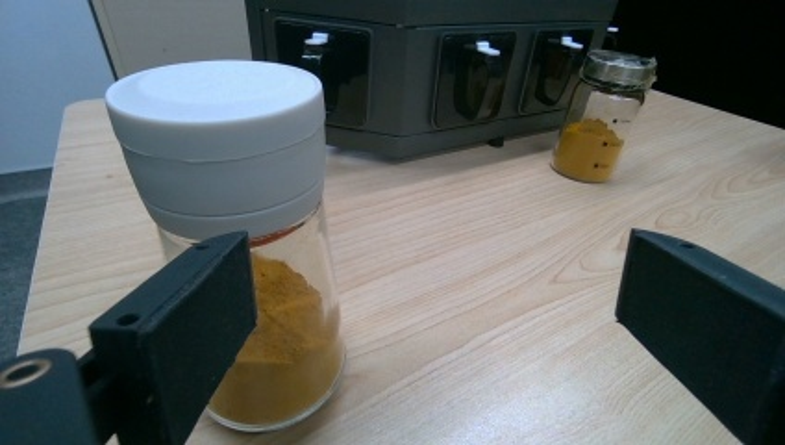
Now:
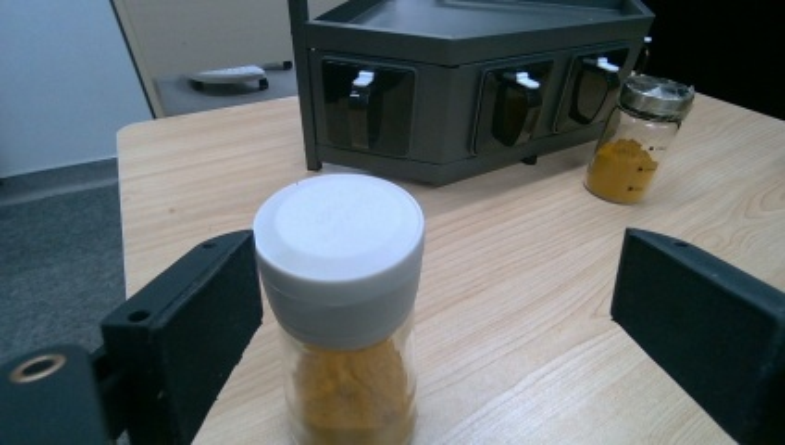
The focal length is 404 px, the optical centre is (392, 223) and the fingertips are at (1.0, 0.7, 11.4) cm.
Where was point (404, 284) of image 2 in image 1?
[299, 144]
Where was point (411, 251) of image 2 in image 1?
[304, 103]
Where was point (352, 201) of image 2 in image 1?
[242, 75]
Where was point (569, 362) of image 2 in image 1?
[523, 325]
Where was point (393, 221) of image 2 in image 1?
[283, 87]
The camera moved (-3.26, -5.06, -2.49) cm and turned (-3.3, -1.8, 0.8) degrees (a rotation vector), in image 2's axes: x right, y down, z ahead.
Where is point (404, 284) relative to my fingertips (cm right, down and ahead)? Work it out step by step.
In image 1: (299, 144)
Lens distortion: small
Corrected for the turn = (299, 144) rotated by (3.3, 1.8, -0.8) degrees = (310, 121)
Shift in y = 121 − 284 = -163 px
Pixels from centre = 121 − 223 = -102 px
Depth = (focal length × move down − pixels from centre × move ahead) ÷ shift = (404 × (-5.06) − (-102) × (-2.49)) ÷ (-163) = (-2044.24 − 253.98) ÷ (-163) = -2298.22 ÷ (-163) = 14.1 cm
Right of the camera = (x − centre x) × depth ÷ focal length = (404 − 392) × 14.1 ÷ 404 = 0.4 cm
Down from the camera = (y − centre y) × depth ÷ focal length = (284 − 223) × 14.1 ÷ 404 = 2.1 cm
From the fingertips = (right, down, depth) − fingertips = (0.4, 2.1, 14.1) − (1.0, 0.7, 11.4) = (-0.6, 1.4, 2.7) cm
Would the fingertips close on that exact spot? no
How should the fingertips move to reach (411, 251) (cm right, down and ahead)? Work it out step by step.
In image 1: (304, 103)
Lens distortion: small
Corrected for the turn = (304, 103) rotated by (3.3, 1.8, -0.8) degrees = (314, 79)
Shift in y = 79 − 251 = -172 px
Pixels from centre = 79 − 223 = -144 px
Depth = (focal length × move down − pixels from centre × move ahead) ÷ shift = (404 × (-5.06) − (-144) × (-2.49)) ÷ (-172) = (-2044.24 − 358.56) ÷ (-172) = -2402.8 ÷ (-172) = 14.0 cm
Right of the camera = (x − centre x) × depth ÷ focal length = (411 − 392) × 14.0 ÷ 404 = 0.7 cm
Down from the camera = (y − centre y) × depth ÷ focal length = (251 − 223) × 14.0 ÷ 404 = 1.0 cm
From the fingertips = (right, down, depth) − fingertips = (0.7, 1.0, 14.0) − (1.0, 0.7, 11.4) = (-0.3, 0.3, 2.6) cm
Would the fingertips close on that exact spot? no
